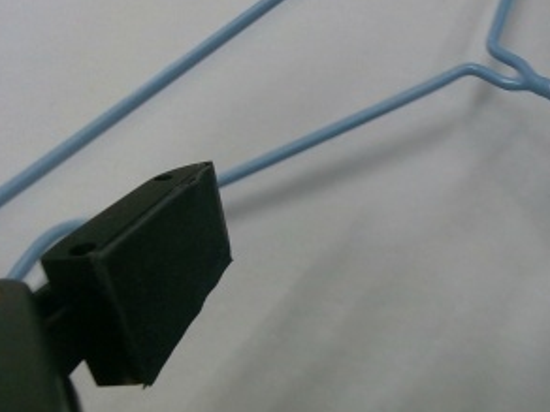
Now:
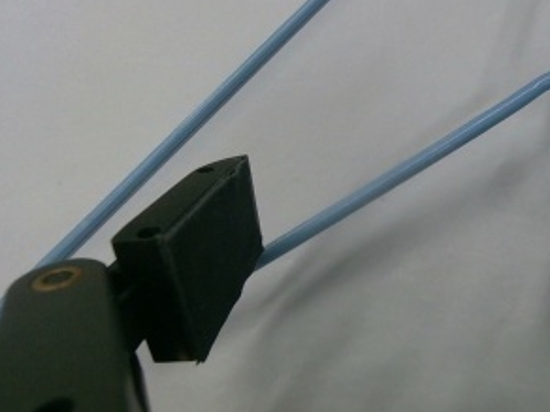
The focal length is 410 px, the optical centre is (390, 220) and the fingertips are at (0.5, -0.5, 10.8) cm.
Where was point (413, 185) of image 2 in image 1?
[358, 135]
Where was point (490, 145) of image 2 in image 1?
[423, 112]
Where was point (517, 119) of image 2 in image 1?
[444, 95]
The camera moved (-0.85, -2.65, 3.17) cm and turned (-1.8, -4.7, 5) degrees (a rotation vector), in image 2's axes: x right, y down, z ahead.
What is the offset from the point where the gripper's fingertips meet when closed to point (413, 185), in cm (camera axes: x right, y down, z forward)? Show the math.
Same point in image 1: (358, 135)
Lens distortion: small
Without the rotation = (358, 135) rotated by (1.8, 4.7, -5) degrees = (384, 123)
Disparity in y = 123 - 185 = -62 px
Pixels from centre = 123 - 220 = -97 px
Depth = (focal length * move down - pixels from centre * move ahead) / disparity = (410 * (-2.65) - (-97) * 3.17) / (-62) = (-1086.5 - (-307.49)) / (-62) = -779.01 / (-62) = 12.6 cm
Right of the camera = (x - centre x) * depth / focal length = (413 - 390) * 12.6 / 410 = 0.7 cm
Down from the camera = (y - centre y) * depth / focal length = (185 - 220) * 12.6 / 410 = -1.1 cm
Offset = (right, down, depth) - fingertips = (0.7, -1.1, 12.6) - (0.5, -0.5, 10.8) = (0.2, -0.6, 1.8) cm
If I closed now, would that point be between the fingertips? no
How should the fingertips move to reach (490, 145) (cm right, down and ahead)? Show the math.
Same point in image 1: (423, 112)
Lens distortion: small
Without the rotation = (423, 112) rotated by (1.8, 4.7, -5) degrees = (447, 93)
Disparity in y = 93 - 145 = -52 px
Pixels from centre = 93 - 220 = -127 px
Depth = (focal length * move down - pixels from centre * move ahead) / disparity = (410 * (-2.65) - (-127) * 3.17) / (-52) = (-1086.5 - (-402.59)) / (-52) = -683.91 / (-52) = 13.2 cm
Right of the camera = (x - centre x) * depth / focal length = (490 - 390) * 13.2 / 410 = 3.2 cm
Down from the camera = (y - centre y) * depth / focal length = (145 - 220) * 13.2 / 410 = -2.4 cm
Offset = (right, down, depth) - fingertips = (3.2, -2.4, 13.2) - (0.5, -0.5, 10.8) = (2.7, -1.9, 2.4) cm
If I closed now, would that point be between the fingertips? no
